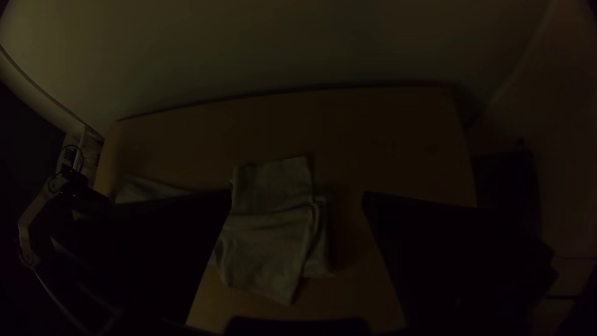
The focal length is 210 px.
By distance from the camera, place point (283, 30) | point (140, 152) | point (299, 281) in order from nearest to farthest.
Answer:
point (299, 281), point (283, 30), point (140, 152)

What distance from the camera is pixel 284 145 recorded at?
0.445 m

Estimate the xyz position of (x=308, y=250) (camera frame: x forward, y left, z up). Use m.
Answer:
(0.327, -0.018, -0.182)

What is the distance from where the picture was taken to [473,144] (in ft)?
2.488

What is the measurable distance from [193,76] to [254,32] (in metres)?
0.221

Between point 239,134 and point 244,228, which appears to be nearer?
point 244,228

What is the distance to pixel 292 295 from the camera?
1.047 feet

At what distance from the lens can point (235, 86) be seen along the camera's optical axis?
20.66 inches

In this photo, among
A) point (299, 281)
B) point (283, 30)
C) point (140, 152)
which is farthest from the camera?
point (140, 152)

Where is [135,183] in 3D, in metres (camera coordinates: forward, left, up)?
(0.497, 0.483, -0.123)

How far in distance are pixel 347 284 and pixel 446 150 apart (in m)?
0.325

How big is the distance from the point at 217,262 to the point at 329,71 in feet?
1.586

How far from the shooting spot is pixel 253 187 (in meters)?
0.421

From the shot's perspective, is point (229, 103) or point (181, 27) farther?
point (229, 103)

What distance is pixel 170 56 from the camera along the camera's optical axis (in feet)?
1.349

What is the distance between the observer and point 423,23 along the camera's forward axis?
1.034ft

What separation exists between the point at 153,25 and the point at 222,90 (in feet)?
0.861

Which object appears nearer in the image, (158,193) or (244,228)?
(244,228)

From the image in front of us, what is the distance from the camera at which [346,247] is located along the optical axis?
0.340 meters

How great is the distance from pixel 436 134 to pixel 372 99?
16.1 cm

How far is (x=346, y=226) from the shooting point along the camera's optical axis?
0.356m

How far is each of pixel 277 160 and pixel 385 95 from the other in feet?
0.909

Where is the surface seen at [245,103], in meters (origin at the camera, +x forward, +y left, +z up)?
(0.514, 0.129, 0.095)
